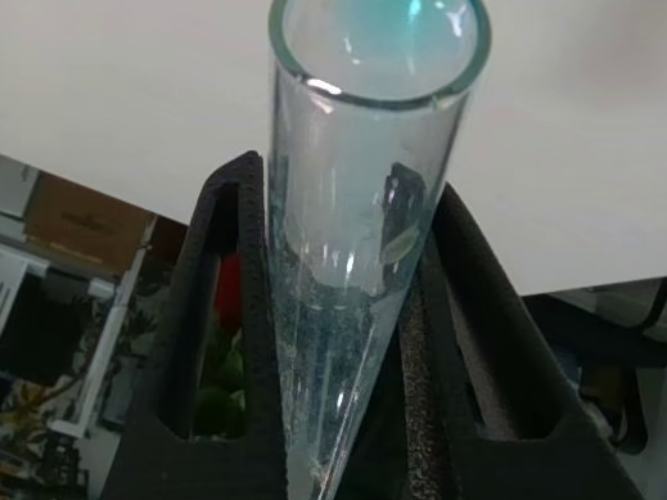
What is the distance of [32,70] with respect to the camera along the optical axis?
1.015ft

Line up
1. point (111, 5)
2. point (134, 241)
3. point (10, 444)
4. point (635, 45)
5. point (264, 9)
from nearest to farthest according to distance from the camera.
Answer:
point (635, 45) → point (264, 9) → point (111, 5) → point (134, 241) → point (10, 444)

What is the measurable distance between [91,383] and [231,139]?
2737mm

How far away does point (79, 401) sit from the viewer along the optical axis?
2.863 meters

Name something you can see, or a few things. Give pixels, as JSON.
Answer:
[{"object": "blue tube", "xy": [364, 181]}]

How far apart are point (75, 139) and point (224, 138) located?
0.099 meters

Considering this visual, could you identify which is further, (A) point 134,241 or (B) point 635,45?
(A) point 134,241

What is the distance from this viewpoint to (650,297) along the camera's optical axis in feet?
8.259

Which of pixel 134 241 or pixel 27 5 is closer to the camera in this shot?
pixel 27 5

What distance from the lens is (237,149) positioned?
332mm

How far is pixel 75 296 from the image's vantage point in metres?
2.898

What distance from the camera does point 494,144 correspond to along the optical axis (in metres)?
0.262

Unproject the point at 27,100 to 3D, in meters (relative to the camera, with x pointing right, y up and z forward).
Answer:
(-0.133, 0.065, 0.348)

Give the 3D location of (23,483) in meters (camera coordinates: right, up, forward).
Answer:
(-1.055, -0.795, 2.762)

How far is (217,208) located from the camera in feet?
0.384

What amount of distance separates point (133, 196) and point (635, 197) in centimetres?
27.7

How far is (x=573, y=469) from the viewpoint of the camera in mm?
80

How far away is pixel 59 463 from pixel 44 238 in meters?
0.868
